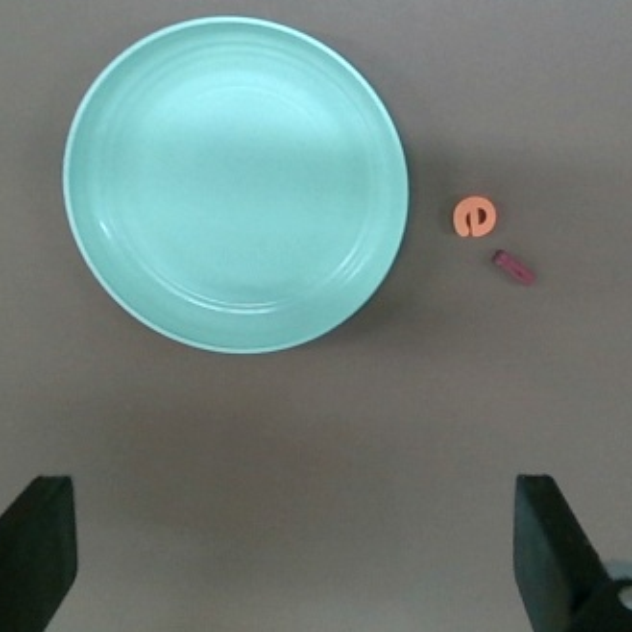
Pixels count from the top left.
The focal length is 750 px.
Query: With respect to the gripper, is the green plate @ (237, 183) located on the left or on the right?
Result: left
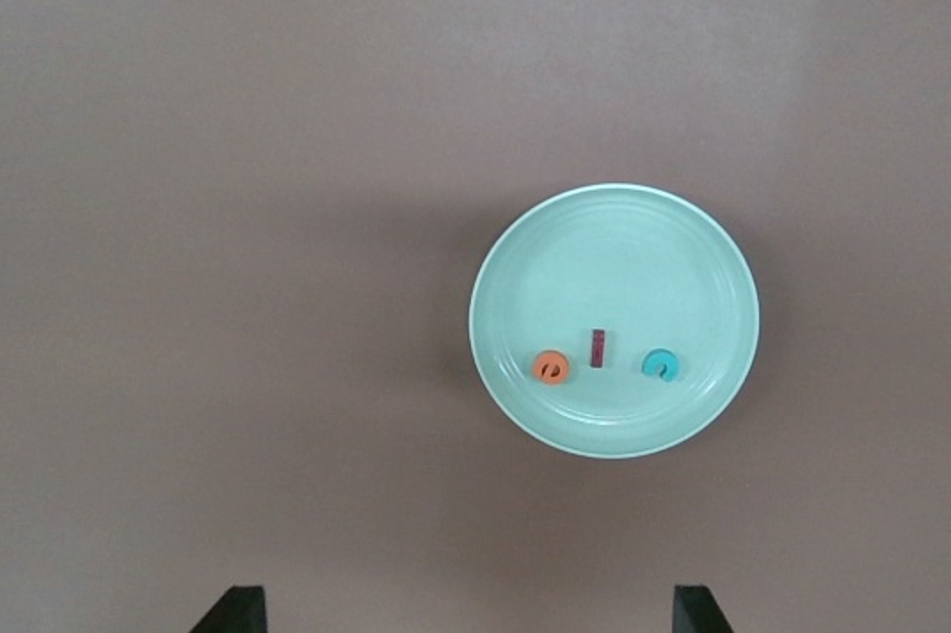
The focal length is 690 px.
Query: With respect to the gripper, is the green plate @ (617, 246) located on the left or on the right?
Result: right
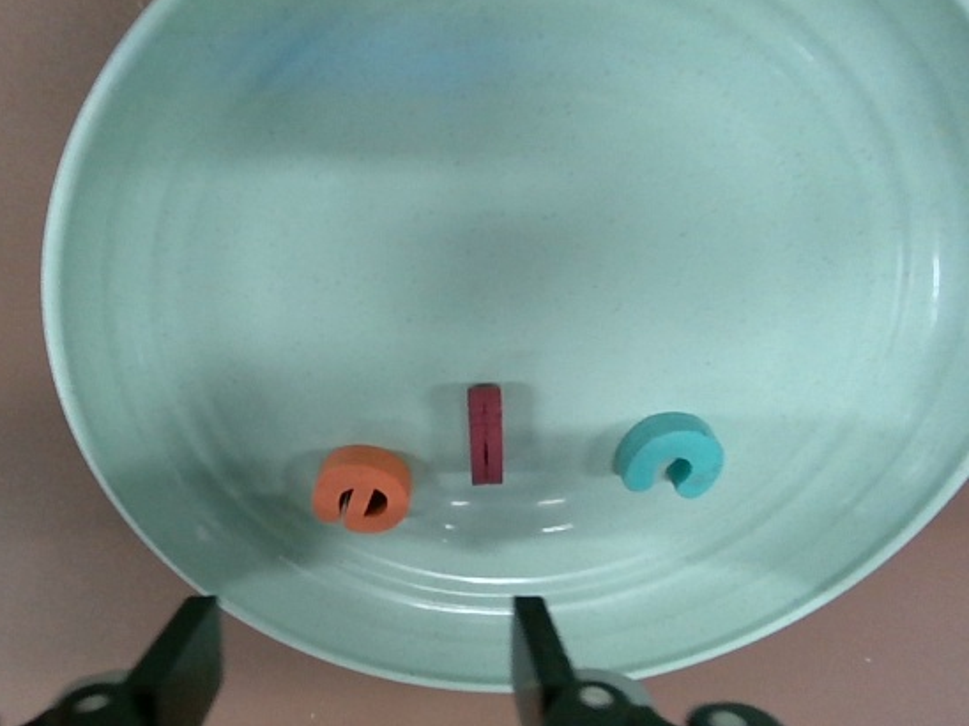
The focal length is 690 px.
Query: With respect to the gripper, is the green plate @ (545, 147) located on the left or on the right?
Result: right
